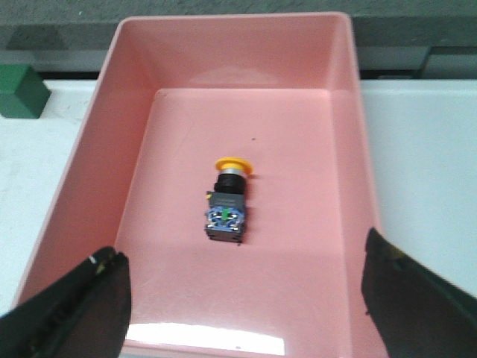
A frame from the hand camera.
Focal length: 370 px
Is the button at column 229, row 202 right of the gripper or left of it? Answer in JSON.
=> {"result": "left"}
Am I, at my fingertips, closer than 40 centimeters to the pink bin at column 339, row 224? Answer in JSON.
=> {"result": true}
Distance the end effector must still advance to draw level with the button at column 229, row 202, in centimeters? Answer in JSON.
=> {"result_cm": 20.9}
